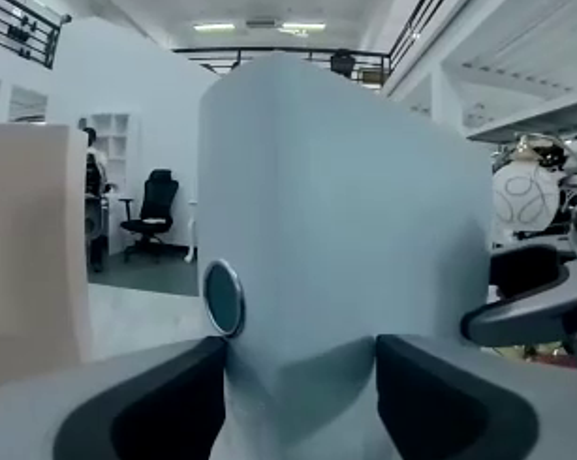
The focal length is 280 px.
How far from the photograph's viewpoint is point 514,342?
0.488ft

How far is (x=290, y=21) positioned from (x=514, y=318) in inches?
338.53

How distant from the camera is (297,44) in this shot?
7.305 m

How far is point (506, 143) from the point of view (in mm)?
2198

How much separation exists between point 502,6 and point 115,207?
4.246 metres

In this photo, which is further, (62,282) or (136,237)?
(136,237)

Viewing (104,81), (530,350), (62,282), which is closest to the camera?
(62,282)

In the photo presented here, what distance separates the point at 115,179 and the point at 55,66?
2345 mm

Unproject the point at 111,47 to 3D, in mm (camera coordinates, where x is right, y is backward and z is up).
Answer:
(-2648, -3296, 2609)

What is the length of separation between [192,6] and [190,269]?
23.467ft

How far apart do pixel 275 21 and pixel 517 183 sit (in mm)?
8335

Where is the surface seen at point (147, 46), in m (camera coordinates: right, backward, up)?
(-2.027, -3.283, 2.545)

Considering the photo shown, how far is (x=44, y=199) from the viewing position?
18.7 cm

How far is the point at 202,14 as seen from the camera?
636.8cm

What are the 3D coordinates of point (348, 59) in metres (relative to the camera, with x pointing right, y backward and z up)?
(1.122, -4.675, 3.203)

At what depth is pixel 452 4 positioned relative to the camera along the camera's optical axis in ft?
5.616

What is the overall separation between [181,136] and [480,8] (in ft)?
11.515

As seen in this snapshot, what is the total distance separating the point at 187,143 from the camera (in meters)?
3.491

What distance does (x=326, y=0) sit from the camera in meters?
5.699

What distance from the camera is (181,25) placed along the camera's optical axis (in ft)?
22.138

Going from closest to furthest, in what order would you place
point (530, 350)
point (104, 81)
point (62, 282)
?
point (62, 282)
point (530, 350)
point (104, 81)

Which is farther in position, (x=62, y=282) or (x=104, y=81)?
(x=104, y=81)
